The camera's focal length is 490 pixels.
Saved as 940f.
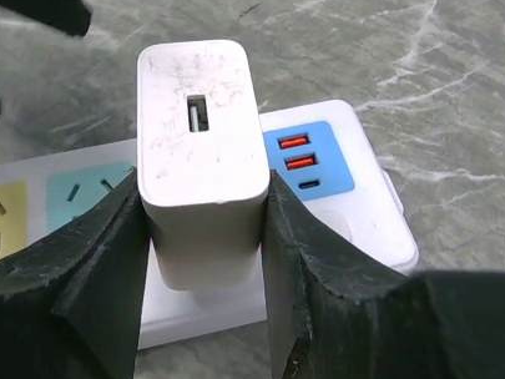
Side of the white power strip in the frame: right.
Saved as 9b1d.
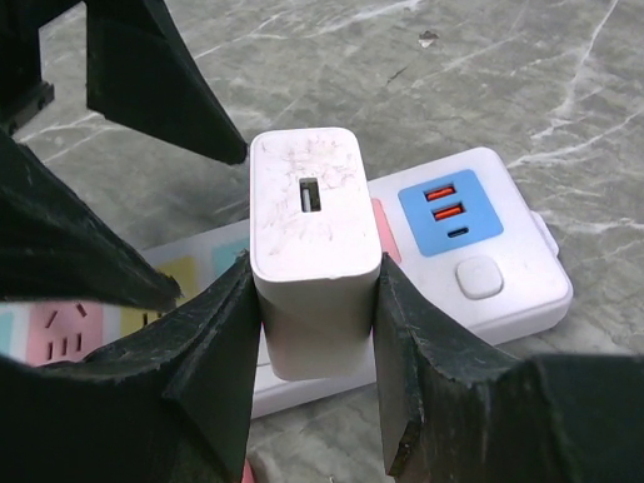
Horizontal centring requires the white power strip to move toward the left.
